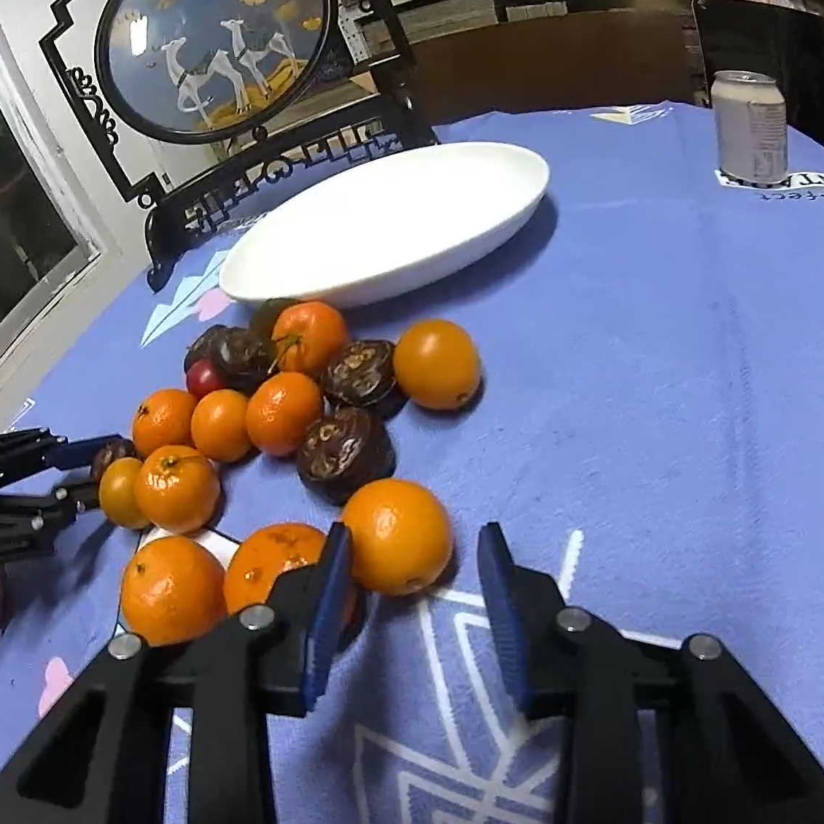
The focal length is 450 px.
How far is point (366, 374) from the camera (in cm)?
19.4
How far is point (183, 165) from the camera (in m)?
1.238
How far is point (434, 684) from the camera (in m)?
0.117
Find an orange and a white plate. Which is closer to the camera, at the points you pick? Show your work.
Orange: at (402, 534), depth ≈ 12.4 cm
White plate: at (390, 224), depth ≈ 33.2 cm
Compare the depths: 12.4 < 33.2
Answer: orange
